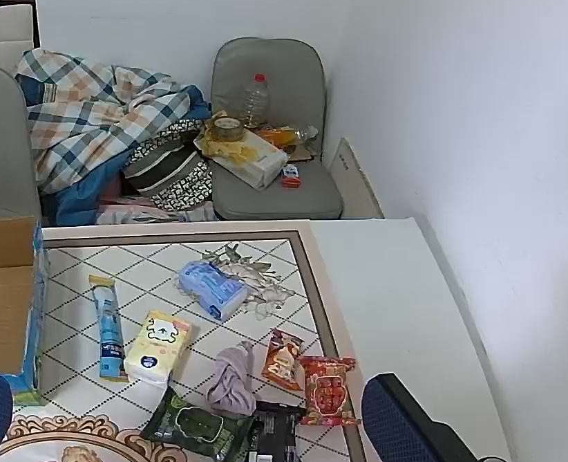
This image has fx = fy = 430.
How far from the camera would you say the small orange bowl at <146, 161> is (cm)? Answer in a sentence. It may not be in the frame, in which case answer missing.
missing

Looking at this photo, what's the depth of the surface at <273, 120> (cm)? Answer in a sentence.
That's 138 cm.

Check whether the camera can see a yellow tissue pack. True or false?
True

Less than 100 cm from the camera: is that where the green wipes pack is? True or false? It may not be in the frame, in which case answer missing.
True

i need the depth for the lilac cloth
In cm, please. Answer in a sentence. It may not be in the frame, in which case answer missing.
It's 52 cm away.

